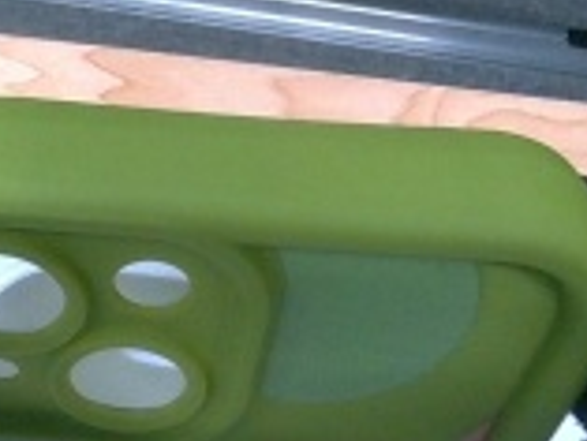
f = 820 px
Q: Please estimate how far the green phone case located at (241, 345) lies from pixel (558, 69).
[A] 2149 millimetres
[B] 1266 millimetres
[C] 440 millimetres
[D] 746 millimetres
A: [B] 1266 millimetres
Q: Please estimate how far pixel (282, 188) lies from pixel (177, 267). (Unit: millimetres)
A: 12 millimetres
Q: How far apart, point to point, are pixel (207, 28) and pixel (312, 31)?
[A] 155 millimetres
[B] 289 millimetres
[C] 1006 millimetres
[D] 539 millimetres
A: [A] 155 millimetres
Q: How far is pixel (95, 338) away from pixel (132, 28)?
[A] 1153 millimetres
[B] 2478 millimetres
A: [A] 1153 millimetres
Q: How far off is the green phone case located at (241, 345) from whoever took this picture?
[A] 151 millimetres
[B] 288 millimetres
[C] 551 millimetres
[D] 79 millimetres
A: [D] 79 millimetres
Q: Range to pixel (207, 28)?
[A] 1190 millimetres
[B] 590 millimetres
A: [A] 1190 millimetres
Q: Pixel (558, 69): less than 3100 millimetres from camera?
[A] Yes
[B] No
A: [A] Yes
